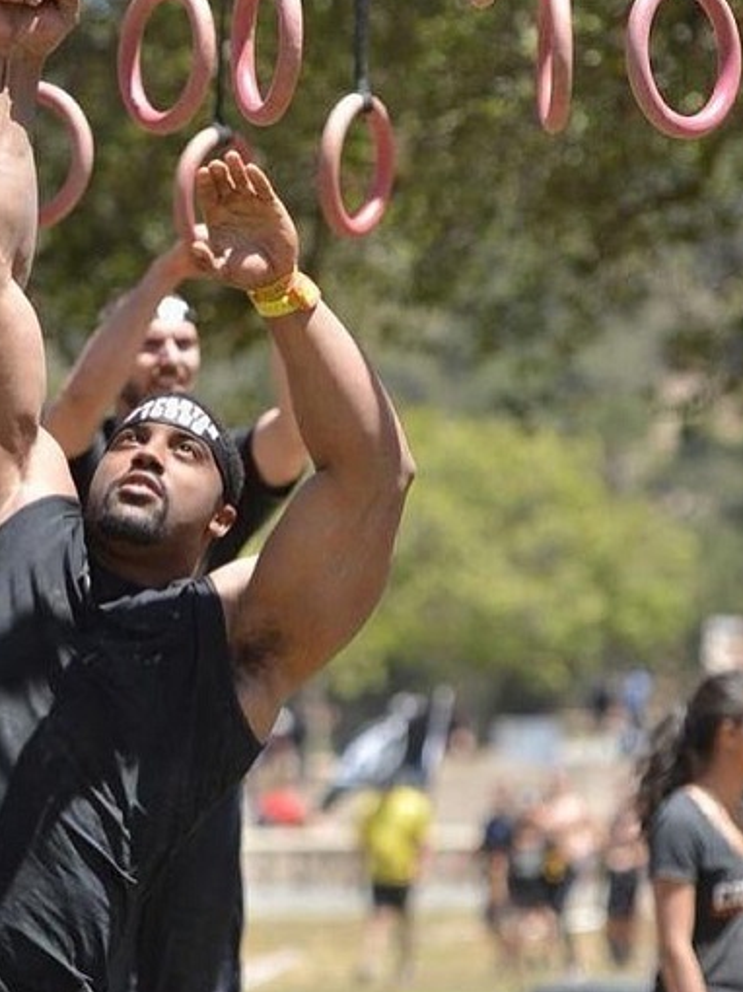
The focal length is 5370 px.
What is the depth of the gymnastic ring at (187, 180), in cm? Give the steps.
Edge pixels: (235, 132), (178, 235)
True size ≈ 26.8 cm
Apparent size = sqrt((235 - 178)^2 + (235 - 132)^2) = 118 px
Depth = focal length * true size / apparent size = 5370 * 26.8 / 118 = 1219.6 cm
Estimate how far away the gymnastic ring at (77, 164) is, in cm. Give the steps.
Edge pixels: (47, 82), (50, 228)
True size ≈ 33.5 cm
Apparent size = sqrt((50 - 47)^2 + (228 - 82)^2) = 146 px
Depth = focal length * true size / apparent size = 5370 * 33.5 / 146 = 1232.2 cm
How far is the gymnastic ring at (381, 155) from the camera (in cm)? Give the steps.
Edge pixels: (357, 92), (357, 237)
True size ≈ 31.5 cm
Apparent size = 237 - 92 = 145 px
Depth = focal length * true size / apparent size = 5370 * 31.5 / 145 = 1166.6 cm
